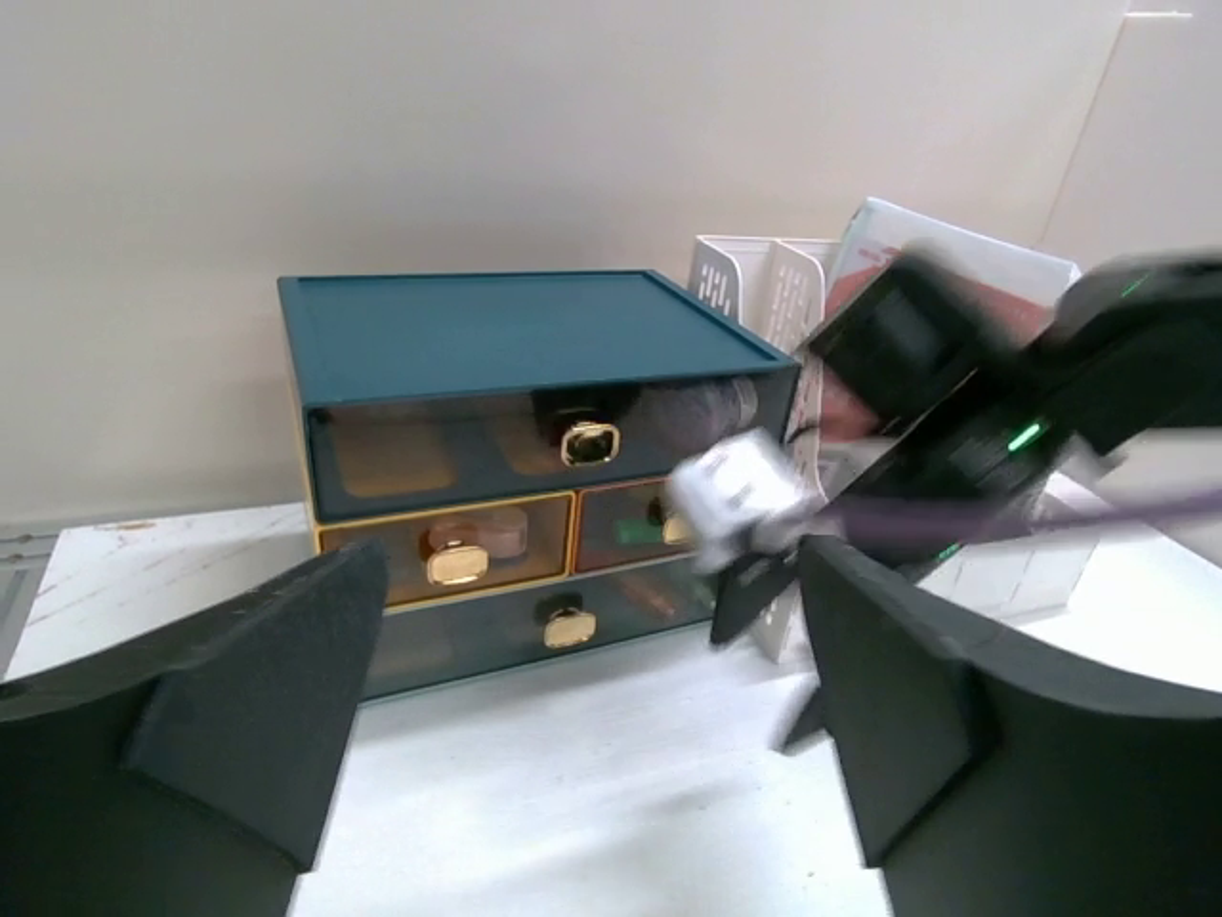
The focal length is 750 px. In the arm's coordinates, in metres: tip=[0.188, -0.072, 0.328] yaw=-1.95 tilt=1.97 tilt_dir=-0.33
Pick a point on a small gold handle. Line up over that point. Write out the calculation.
Small gold handle: pixel (592, 444)
Going straight down, the gripper lands: below the image
Error right in the image ≈ 0.003 m
Error up in the image ≈ 0.297 m
Image right, in the arm's axes = (cos(yaw), sin(yaw)) = (cos(-1.95), sin(-1.95)) = (-0.370, -0.929)
Image up, in the arm's axes = (-sin(yaw), cos(yaw)) = (0.929, -0.370)
Move = error right × image right + error up × image up = 0.003 × (-0.370, -0.929) + 0.297 × (0.929, -0.370) = (0.275, -0.113) m
Goal = tip + move = (0.188, -0.072) + (0.275, -0.113) = (0.463, -0.185) m
Distance to move = √(0.275² + (-0.113)²) = 0.297 m
Lined up to begin with (within 0.02 m)? 0.297 ≥ 0.02, so no
